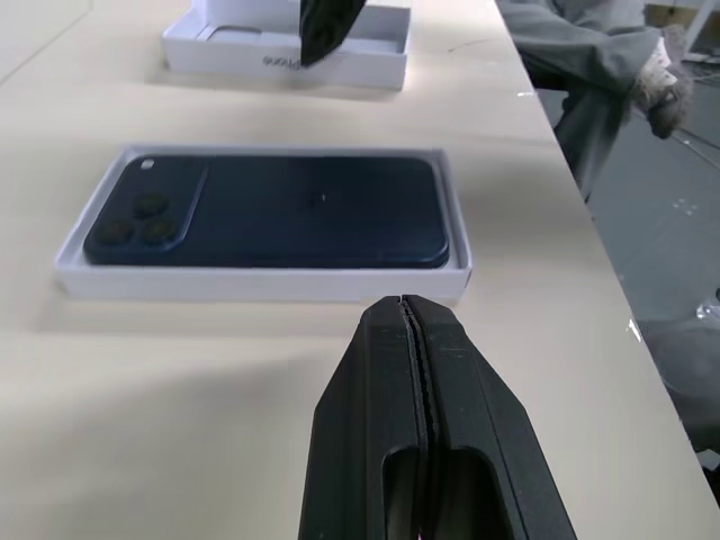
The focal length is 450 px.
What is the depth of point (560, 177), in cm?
26.1
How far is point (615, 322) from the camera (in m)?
0.193
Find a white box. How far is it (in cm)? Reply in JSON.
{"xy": [264, 277], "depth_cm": 17.5}
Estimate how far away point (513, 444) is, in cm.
6.0
